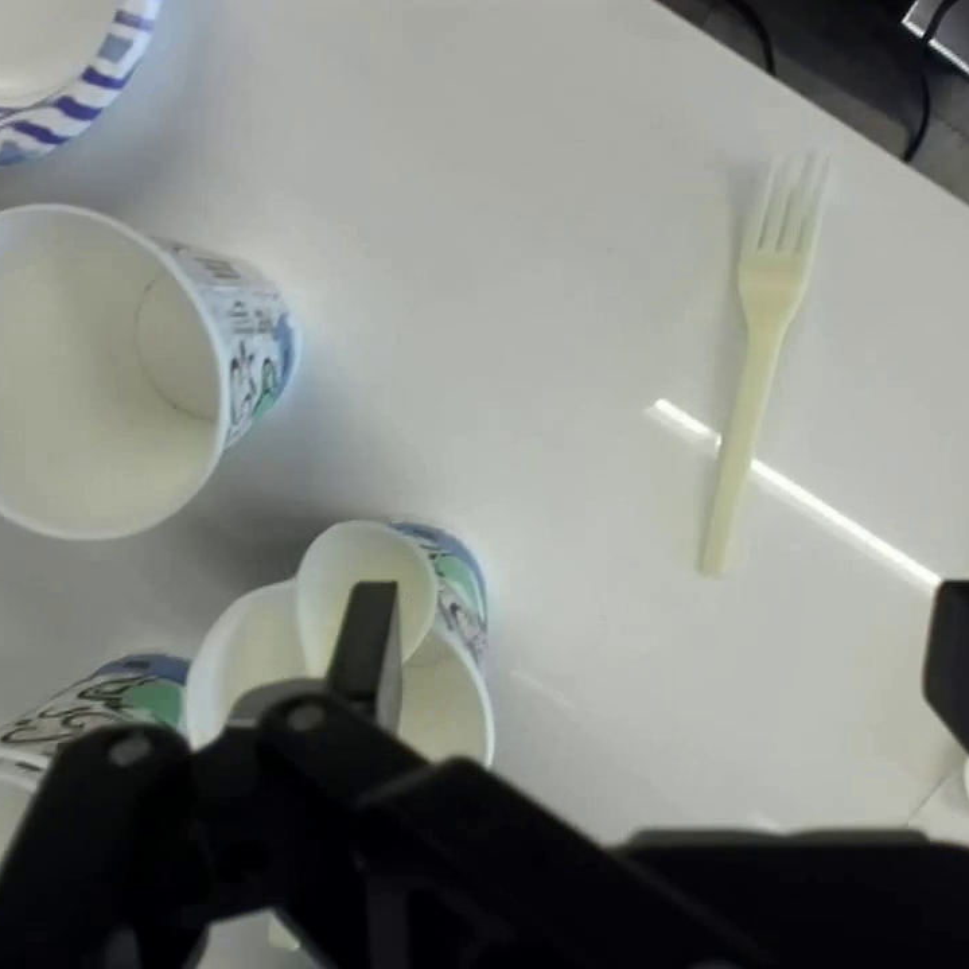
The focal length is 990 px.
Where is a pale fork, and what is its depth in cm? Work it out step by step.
Position in the image: (779, 230)
Edges: (704, 573), (796, 160)
Size in pixels = sqrt((796 - 704)**2 + (573 - 160)**2) = 423 px
Actual size ~ 14.8 cm
Depth = focal length * actual size / size in pixels = 990 * 14.8 / 423 = 34.6 cm
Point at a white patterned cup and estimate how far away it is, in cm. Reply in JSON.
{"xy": [104, 341], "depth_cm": 34.2}
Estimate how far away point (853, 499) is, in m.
0.36
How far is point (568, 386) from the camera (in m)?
0.36
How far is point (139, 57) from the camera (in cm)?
34.6
